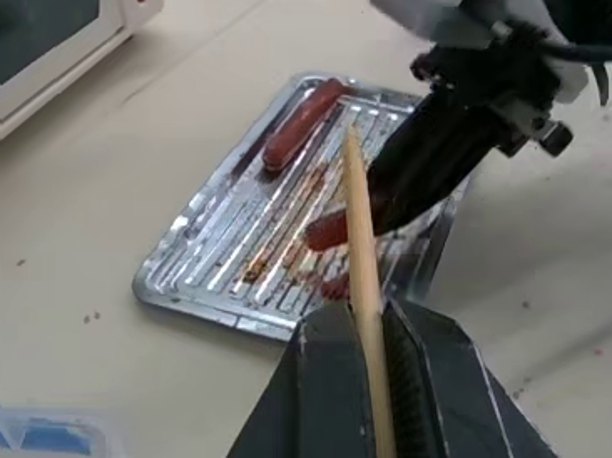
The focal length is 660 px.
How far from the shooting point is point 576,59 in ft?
0.923

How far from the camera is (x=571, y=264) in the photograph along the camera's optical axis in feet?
1.056

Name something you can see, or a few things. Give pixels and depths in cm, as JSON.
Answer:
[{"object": "wooden skewer", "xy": [363, 281], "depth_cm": 10.8}]

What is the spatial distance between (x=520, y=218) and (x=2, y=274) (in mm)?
272

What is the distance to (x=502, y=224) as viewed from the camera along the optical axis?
343 millimetres

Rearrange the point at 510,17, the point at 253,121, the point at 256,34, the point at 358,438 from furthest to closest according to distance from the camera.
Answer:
the point at 256,34 → the point at 253,121 → the point at 510,17 → the point at 358,438

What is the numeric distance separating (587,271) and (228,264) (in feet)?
0.582

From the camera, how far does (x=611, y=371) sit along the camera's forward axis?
0.277 meters

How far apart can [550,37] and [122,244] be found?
0.230 metres

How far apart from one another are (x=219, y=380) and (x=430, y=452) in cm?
22.8

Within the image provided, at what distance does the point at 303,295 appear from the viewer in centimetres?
31.1

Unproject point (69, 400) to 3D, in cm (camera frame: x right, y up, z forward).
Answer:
(-10.2, -7.4, 27.9)

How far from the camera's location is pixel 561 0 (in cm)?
29.6

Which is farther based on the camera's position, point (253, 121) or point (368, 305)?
point (253, 121)

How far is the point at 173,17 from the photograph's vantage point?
0.544m

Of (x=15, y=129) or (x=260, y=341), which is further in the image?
(x=15, y=129)

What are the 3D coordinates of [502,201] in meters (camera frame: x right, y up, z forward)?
(0.106, 0.015, 0.357)

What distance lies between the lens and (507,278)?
1.037 feet
